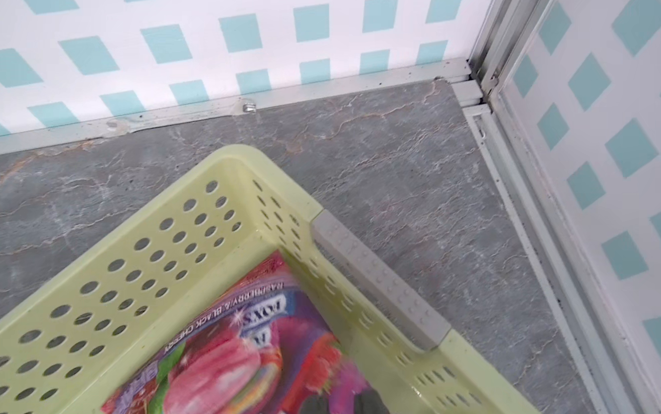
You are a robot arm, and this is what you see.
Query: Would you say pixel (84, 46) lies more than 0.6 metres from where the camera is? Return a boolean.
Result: False
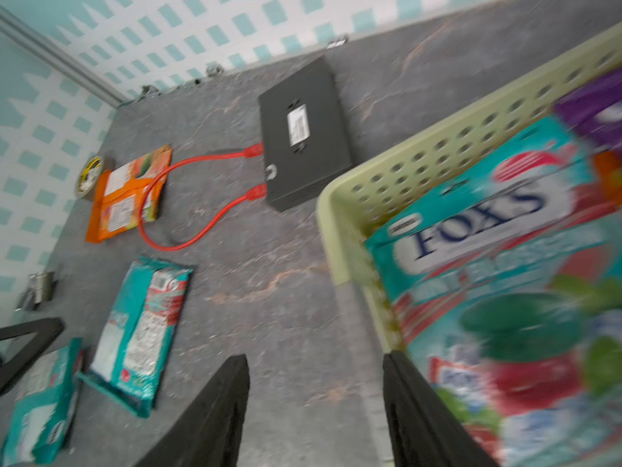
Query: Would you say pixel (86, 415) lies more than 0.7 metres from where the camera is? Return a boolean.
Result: False
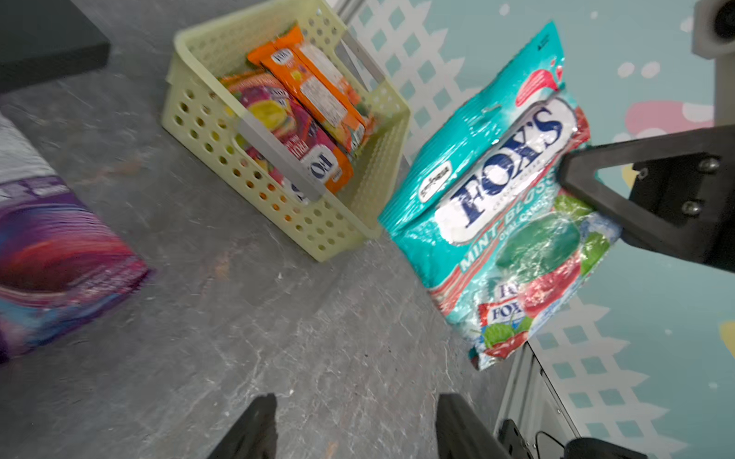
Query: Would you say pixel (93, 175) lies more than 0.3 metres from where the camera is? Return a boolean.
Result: False
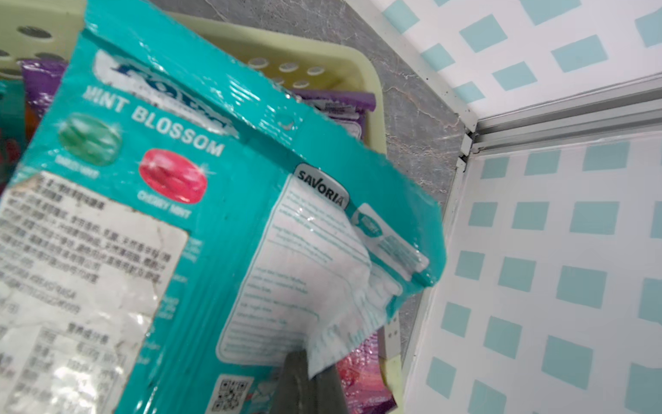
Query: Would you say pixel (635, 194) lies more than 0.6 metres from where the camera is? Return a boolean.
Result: False
